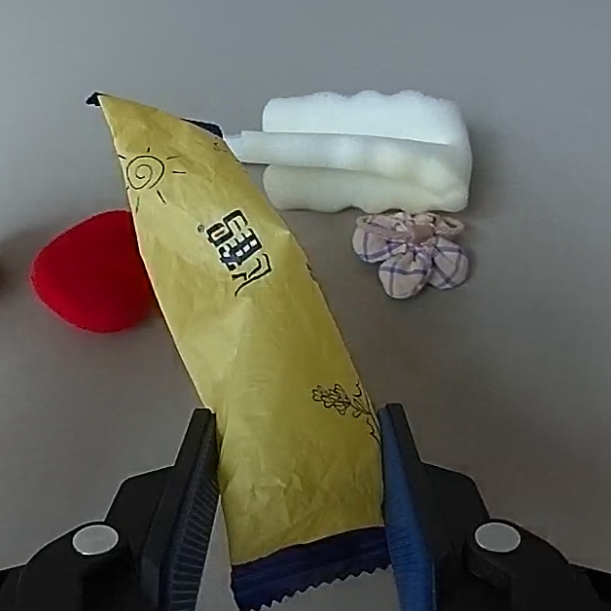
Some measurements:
> Does the checked fabric flower stay within the width that fits between gripper fingers opened to 4.7 cm?
Yes.
> Compared with the red heart, which side is the checked fabric flower on in the image, left or right?
Right.
> Suppose the long yellow snack wrapper doesn't move. Would the checked fabric flower have to travel farther from the camera or closer to the camera to reach it?
Closer.
> So to get the red heart to the long yellow snack wrapper, are we moving it closer to the camera or farther from the camera?
Closer.
> Hey, quick question: would the long yellow snack wrapper be narrow enough for the gripper if the fingers open to 2 cm?
No.
> Toward which side of the frame must the checked fabric flower be moved to get to the long yellow snack wrapper? Say left or right.
Left.
